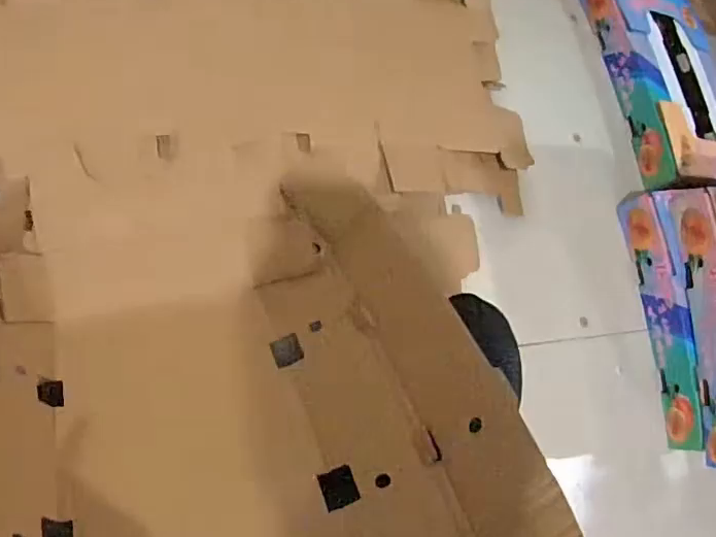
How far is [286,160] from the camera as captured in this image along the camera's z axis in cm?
79.3

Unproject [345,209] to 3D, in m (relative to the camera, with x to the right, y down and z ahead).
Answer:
(-0.014, -0.073, 0.800)

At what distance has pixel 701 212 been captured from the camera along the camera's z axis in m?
0.869

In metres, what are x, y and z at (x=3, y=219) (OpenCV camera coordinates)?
(-0.372, -0.067, 0.606)

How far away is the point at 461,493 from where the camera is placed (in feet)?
1.651

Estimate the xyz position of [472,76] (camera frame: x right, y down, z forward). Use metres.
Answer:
(0.181, -0.289, 0.914)

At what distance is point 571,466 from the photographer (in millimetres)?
987

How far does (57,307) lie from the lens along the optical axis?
65.7cm

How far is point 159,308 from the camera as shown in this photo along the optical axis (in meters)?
0.696

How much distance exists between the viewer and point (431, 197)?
33.75 inches

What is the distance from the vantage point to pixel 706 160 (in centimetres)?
101.5

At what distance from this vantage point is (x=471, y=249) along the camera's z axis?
87.5 centimetres
